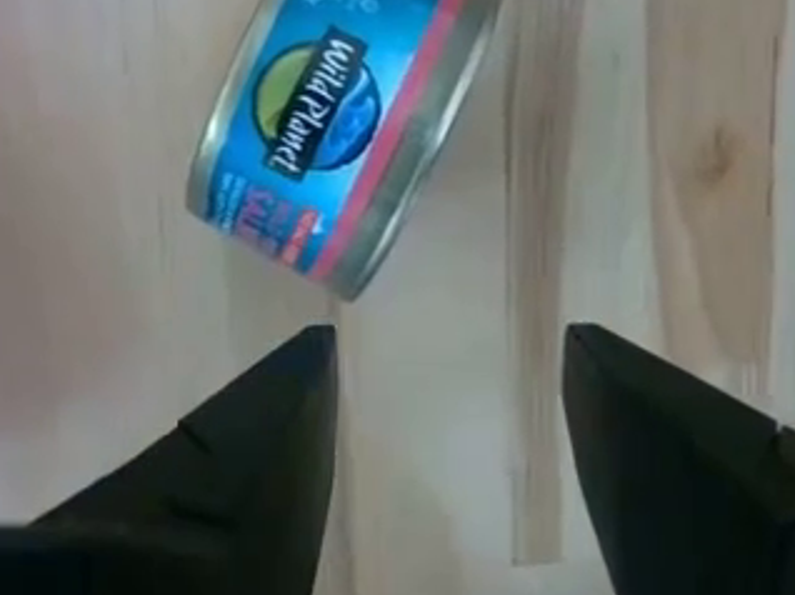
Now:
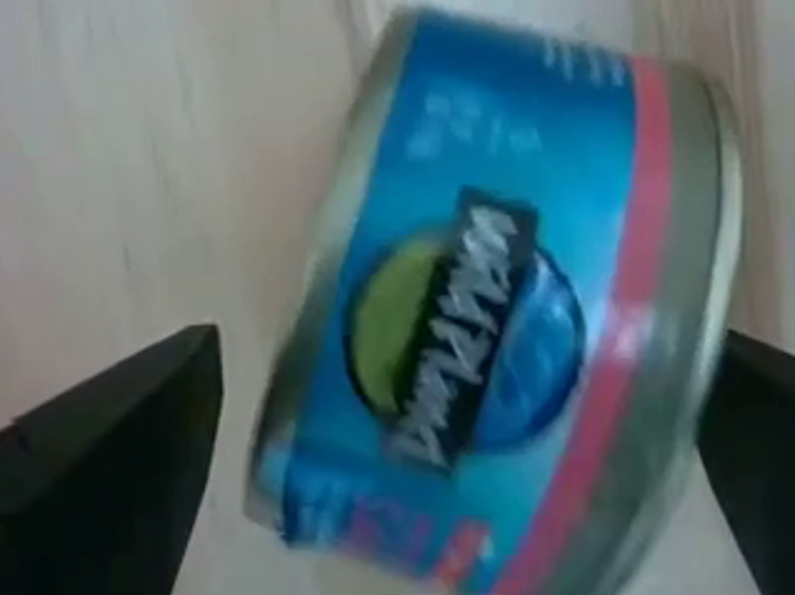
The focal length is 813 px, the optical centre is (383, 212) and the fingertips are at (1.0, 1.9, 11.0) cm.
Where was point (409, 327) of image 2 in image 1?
[288, 96]
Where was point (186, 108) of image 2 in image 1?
out of view
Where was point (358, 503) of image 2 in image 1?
[249, 192]
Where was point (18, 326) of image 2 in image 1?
[40, 92]
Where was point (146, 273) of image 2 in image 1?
[138, 76]
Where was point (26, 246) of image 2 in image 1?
[52, 39]
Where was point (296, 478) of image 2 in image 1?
[218, 174]
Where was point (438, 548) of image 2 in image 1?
[290, 227]
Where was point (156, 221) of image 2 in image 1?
[149, 39]
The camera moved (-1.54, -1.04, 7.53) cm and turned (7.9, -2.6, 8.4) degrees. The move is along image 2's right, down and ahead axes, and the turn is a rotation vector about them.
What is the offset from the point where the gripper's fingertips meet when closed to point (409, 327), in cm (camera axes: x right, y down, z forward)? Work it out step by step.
Same point in image 1: (288, 96)
Lens distortion: small
With the camera's turn undone = (288, 96) rotated by (-7.9, 2.6, -8.4) degrees = (318, 221)
Parallax in y = 221 − 327 = -106 px
Pixels from centre = 221 − 212 = 9 px
Depth = (focal length × move down − pixels from centre × move ahead) ÷ parallax = (813 × (-1.04) − 9 × 7.53) ÷ (-106) = (-845.52 − 67.77) ÷ (-106) = -913.29 ÷ (-106) = 8.6 cm
Right of the camera = (x − centre x) × depth ÷ focal length = (409 − 383) × 8.6 ÷ 813 = 0.3 cm
Down from the camera = (y − centre y) × depth ÷ focal length = (327 − 212) × 8.6 ÷ 813 = 1.2 cm
From the fingertips = (right, down, depth) − fingertips = (0.3, 1.2, 8.6) − (1.0, 1.9, 11.0) = (-0.7, -0.7, -2.4) cm
Between the fingers? maybe
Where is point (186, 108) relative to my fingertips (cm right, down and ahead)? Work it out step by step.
Same point in image 1: out of view, so can't triangulate
Depth by eye ≈ 16.2 cm
Right of the camera = (x − centre x) × depth ÷ focal length = (186 − 383) × 16.2 ÷ 813 = -3.9 cm
Down from the camera = (y − centre y) × depth ÷ focal length = (108 − 212) × 16.2 ÷ 813 = -2.1 cm
From the fingertips = (right, down, depth) − fingertips = (-3.9, -2.1, 16.2) − (1.0, 1.9, 11.0) = (-4.9, -4.0, 5.2) cm
Between the fingers? no
